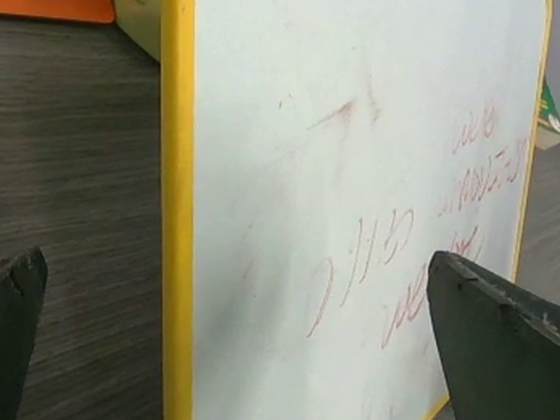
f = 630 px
Depth check: is the spot at pixel column 49, row 37 in front of the spot at pixel column 490, row 224 from the camera's point of view? Answer yes or no. Answer: Yes
Straight-line distance, the spot at pixel column 82, row 182 to the spot at pixel column 549, row 377? In inches, please. Round it. Digits only. Answer: 8
I'm wondering how far the spot at pixel column 517, row 411 is from the spot at pixel column 490, row 224. In inches, please. Round it. Digits only. Answer: 10
